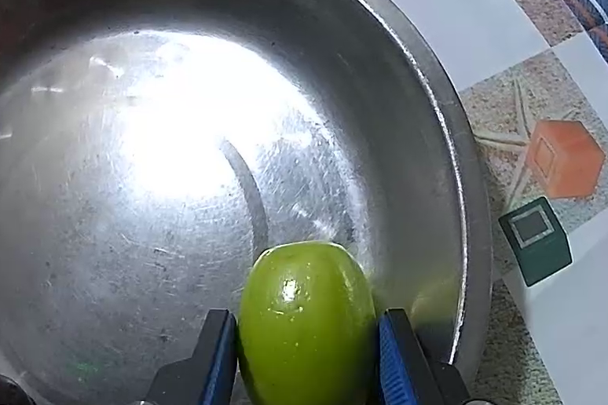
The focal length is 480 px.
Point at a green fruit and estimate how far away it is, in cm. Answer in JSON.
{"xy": [305, 313], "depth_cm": 10.9}
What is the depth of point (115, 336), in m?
0.146
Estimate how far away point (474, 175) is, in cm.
11.8
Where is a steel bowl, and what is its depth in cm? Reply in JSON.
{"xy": [170, 97], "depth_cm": 16.5}
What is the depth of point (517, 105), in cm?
15.5
